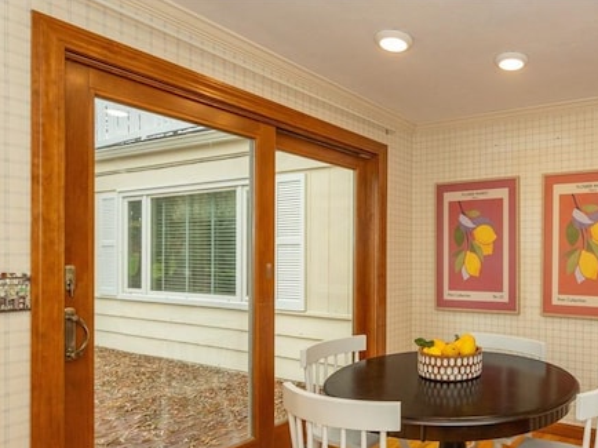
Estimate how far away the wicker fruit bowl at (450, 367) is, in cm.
213.9
